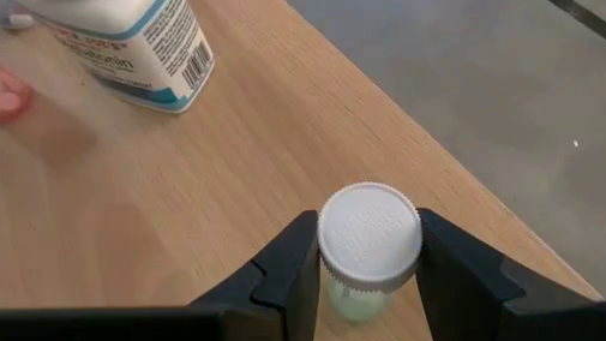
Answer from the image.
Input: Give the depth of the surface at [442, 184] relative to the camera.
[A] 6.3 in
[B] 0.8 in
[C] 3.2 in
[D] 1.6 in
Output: A
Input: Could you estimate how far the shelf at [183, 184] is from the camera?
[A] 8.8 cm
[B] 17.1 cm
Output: B
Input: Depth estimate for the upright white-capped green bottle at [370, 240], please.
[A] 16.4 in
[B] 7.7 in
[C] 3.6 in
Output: C
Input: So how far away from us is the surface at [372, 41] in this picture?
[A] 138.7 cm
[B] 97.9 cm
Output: A
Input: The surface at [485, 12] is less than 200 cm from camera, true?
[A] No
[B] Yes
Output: B
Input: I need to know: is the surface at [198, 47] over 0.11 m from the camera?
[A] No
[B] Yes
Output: B
